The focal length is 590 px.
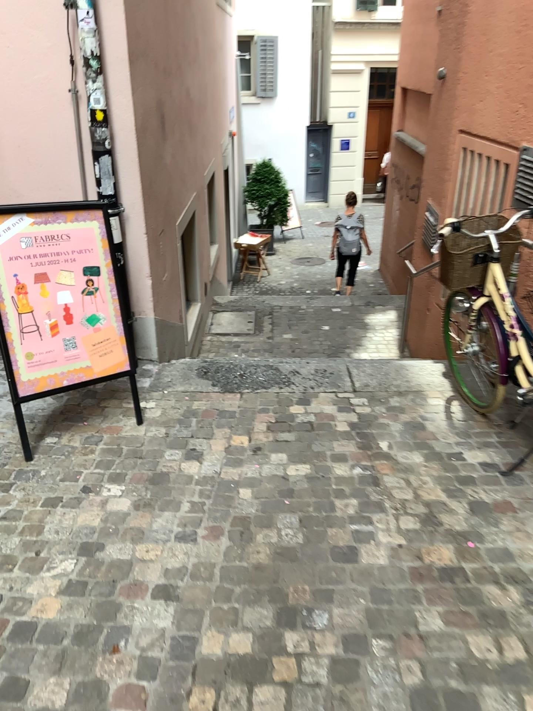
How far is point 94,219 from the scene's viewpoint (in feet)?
9.67

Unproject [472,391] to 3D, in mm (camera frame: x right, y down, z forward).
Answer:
(1213, 257, 3488)

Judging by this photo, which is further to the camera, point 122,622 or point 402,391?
point 402,391

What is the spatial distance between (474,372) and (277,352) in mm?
1565

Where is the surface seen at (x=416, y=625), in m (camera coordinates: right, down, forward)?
(0.47, 0.87, 1.86)

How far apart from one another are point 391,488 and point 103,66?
2.51m

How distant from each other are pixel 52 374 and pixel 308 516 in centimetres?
137

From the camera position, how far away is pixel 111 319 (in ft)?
9.94

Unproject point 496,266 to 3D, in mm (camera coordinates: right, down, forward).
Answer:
(1083, -379, 2779)

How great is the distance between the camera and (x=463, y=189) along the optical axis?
418cm

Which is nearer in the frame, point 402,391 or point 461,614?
point 461,614

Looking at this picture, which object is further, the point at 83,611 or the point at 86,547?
the point at 86,547

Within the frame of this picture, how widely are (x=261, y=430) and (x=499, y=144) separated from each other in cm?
235

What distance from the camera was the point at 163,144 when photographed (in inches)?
158

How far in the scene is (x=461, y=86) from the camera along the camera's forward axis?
423cm

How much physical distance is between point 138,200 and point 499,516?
8.17ft

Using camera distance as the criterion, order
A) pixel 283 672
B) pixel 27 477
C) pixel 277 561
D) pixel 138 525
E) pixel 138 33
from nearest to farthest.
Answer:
1. pixel 283 672
2. pixel 277 561
3. pixel 138 525
4. pixel 27 477
5. pixel 138 33

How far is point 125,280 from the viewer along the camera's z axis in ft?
10.7

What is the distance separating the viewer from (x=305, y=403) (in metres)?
3.41

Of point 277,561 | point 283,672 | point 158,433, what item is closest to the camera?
point 283,672

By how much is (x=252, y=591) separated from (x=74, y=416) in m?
1.58

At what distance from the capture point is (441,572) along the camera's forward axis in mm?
2078

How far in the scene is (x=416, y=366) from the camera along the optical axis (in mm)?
3877
